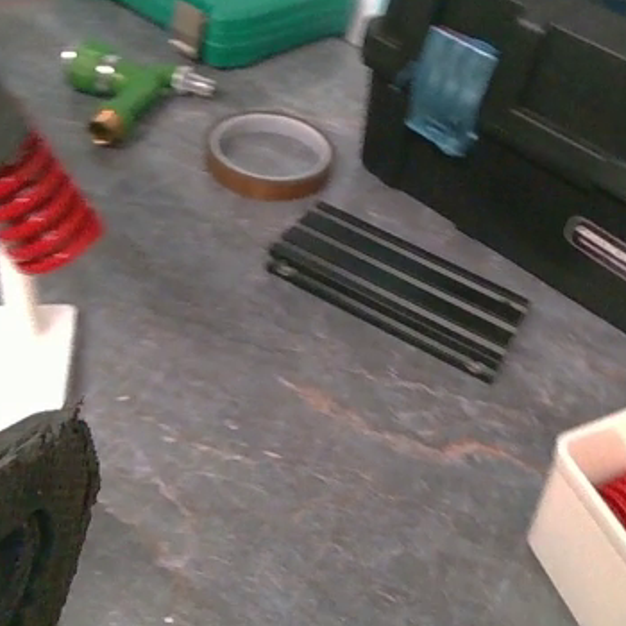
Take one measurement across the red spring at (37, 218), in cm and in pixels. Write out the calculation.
True size ≈ 3.6 cm
Edge pixels: (1, 167), (68, 262)
Size in pixels = √((68 − 1)² + (262 − 167)²) = 116 px
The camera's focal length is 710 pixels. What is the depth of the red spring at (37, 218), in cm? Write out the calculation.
Depth = focal length × true size ÷ size in pixels = 710 × 3.6 ÷ 116 = 22.0 cm
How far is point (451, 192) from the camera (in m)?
0.487
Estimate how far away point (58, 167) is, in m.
0.217
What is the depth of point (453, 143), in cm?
44.8
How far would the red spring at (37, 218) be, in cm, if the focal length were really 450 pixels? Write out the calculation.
Depth = focal length × true size ÷ size in pixels = 450 × 3.6 ÷ 116 = 14.0 cm
